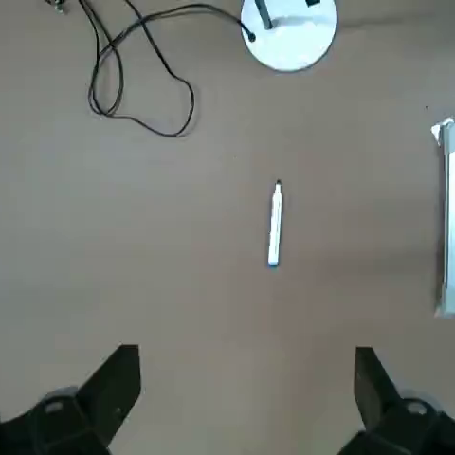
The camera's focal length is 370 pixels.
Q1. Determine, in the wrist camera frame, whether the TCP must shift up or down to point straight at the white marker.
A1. up

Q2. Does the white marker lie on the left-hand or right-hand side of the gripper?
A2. right

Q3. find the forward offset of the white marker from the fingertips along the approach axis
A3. around 16.9 inches

